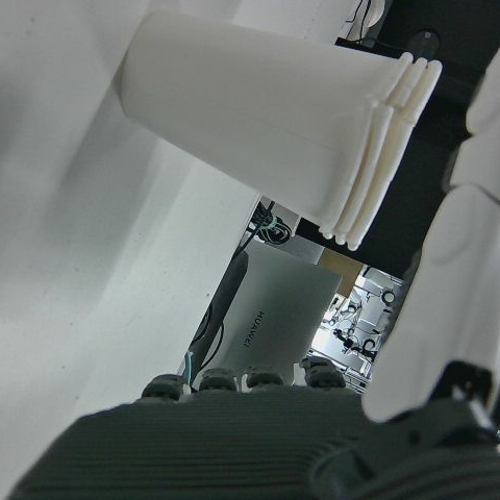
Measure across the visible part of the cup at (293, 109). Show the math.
Physical size ~ 11.8 cm
Edges: (134, 37), (400, 158)
Size in the image = sqrt((400 - 134)**2 + (158 - 37)**2) = 292 px
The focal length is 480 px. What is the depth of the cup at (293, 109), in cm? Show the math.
Distance from the camera = focal length * physical size / size in the image = 480 * 11.8 / 292 = 19.4 cm
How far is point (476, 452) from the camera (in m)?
0.07
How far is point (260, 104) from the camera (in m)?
0.18
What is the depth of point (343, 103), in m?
0.17
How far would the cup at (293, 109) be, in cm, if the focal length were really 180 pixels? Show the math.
Distance from the camera = focal length * physical size / size in the image = 180 * 11.8 / 292 = 7.3 cm
